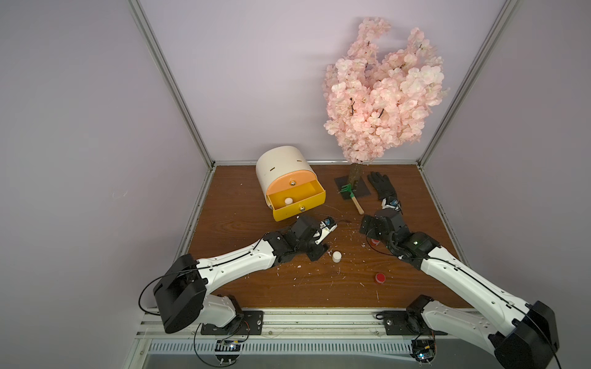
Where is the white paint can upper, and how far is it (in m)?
(337, 256), 0.866 m
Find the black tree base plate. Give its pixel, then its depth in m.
(360, 189), 1.105 m
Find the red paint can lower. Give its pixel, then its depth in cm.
(380, 277), 81.4 cm
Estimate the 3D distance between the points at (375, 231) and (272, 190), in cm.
40.3
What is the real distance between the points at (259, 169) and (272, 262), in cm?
52.6
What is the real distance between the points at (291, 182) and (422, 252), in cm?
50.1
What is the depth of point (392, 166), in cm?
123.0
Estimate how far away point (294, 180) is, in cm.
87.7
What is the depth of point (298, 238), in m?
0.612
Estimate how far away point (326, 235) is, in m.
0.711
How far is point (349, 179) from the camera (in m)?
1.067
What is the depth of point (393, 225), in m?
0.581
